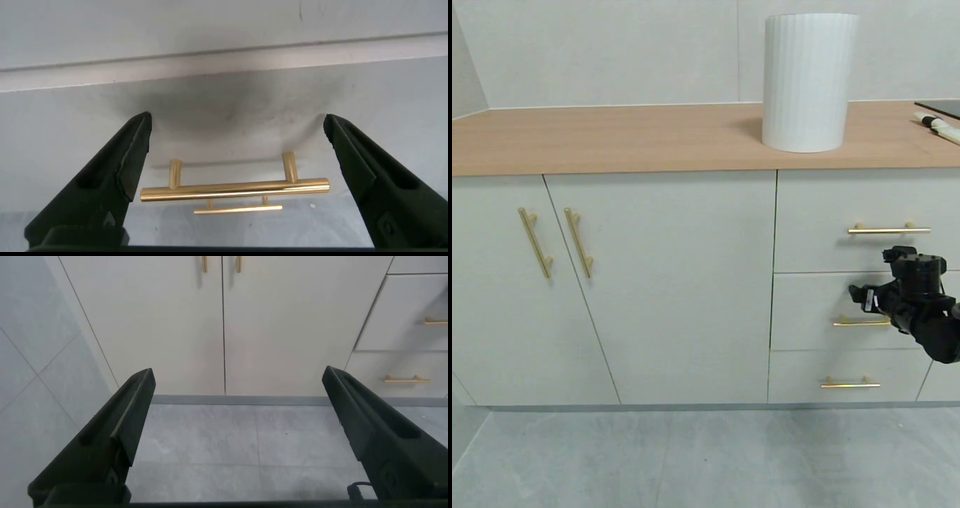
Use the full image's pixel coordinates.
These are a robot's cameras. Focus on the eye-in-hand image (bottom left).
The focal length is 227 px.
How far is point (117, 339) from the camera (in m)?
0.748
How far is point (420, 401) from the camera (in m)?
0.951
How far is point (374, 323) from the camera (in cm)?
66.3
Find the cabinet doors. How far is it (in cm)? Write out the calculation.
Position in the image: (294, 319)
Endpoints: (224, 325), (362, 325)
Apparent size = 362 − 224 = 138 px
True size ≈ 41.3 cm
Depth = focal length × true size ÷ apparent size = 227 × 41.3 ÷ 138 = 67.9 cm
